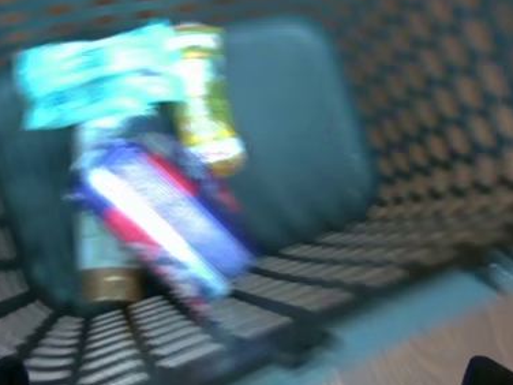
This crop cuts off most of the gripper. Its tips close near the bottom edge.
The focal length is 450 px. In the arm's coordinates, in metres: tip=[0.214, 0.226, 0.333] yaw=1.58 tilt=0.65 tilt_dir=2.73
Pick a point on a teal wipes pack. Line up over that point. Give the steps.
Teal wipes pack: at (100, 79)
Where the gripper would land: (135, 311)
Offset right in the picture ≈ -0.033 m
Offset up in the picture ≈ 0.193 m
Picture right, in the arm's axes = (cos(yaw), sin(yaw)) = (cos(1.58), sin(1.58)) = (-0.009, 1.000)
Picture up, in the arm's axes = (-sin(yaw), cos(yaw)) = (-1.000, -0.009)
Move = offset right × picture right + offset up × picture up = -0.033 × (-0.009, 1.000) + 0.193 × (-1.000, -0.009) = (-0.193, -0.035) m
Target = tip + move = (0.214, 0.226) + (-0.193, -0.035) = (0.021, 0.191) m
Length of the move = √((-0.193)² + (-0.035)²) = 0.196 m
Lined up to begin with (within 0.02 m)? 0.196 ≥ 0.02, so no
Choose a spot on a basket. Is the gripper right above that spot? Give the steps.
Basket: at (445, 116)
Where the gripper would land: (135, 311)
Offset right in the picture ≈ 0.251 m
Offset up in the picture ≈ 0.165 m
Picture right, in the arm's axes = (cos(yaw), sin(yaw)) = (cos(1.58), sin(1.58)) = (-0.009, 1.000)
Picture up, in the arm's axes = (-sin(yaw), cos(yaw)) = (-1.000, -0.009)
Move = offset right × picture right + offset up × picture up = 0.251 × (-0.009, 1.000) + 0.165 × (-1.000, -0.009) = (-0.167, 0.250) m
Target = tip + move = (0.214, 0.226) + (-0.167, 0.250) = (0.047, 0.476) m
Length of the move = √((-0.167)² + 0.250²) = 0.301 m
Lined up (within 0.02 m)? 0.301 ≥ 0.02, so no
